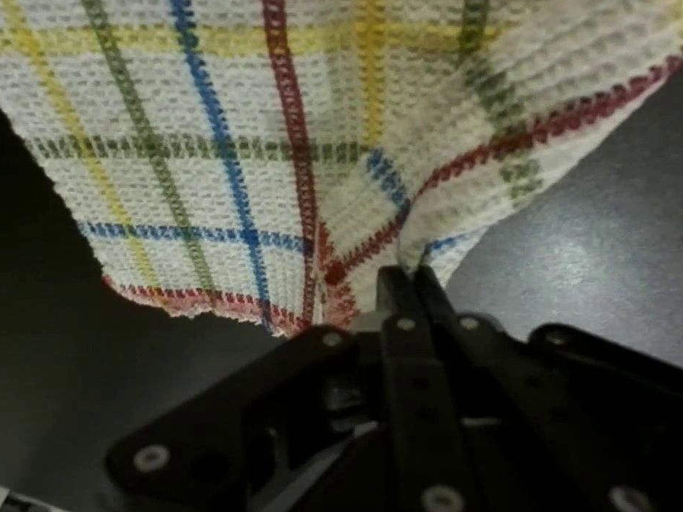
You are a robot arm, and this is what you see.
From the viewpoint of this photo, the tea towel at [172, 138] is 0.17 m away.
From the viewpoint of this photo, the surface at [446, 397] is 0.09 m away.
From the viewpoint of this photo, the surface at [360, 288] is 0.18 m away.
